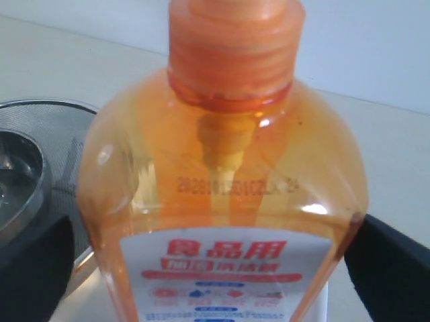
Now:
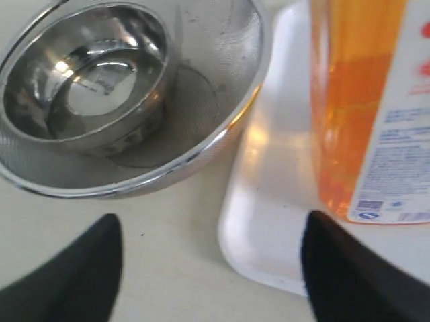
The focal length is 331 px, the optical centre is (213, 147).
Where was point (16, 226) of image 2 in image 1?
out of view
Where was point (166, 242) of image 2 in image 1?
out of view
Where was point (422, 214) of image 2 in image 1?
out of view
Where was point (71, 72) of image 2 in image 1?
out of view
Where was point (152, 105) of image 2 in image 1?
[0, 236]
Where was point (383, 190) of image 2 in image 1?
out of view
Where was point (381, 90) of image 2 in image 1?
[134, 299]
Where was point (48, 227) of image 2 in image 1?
out of view
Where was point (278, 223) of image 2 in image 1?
out of view
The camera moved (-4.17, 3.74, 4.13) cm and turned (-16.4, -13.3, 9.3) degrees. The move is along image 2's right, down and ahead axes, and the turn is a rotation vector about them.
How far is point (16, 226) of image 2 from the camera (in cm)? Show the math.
In image 1: out of view, so can't triangulate
Depth by eye ≈ 27.2 cm
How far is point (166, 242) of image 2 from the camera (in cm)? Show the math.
In image 1: out of view, so can't triangulate
Depth by eye ≈ 23.6 cm
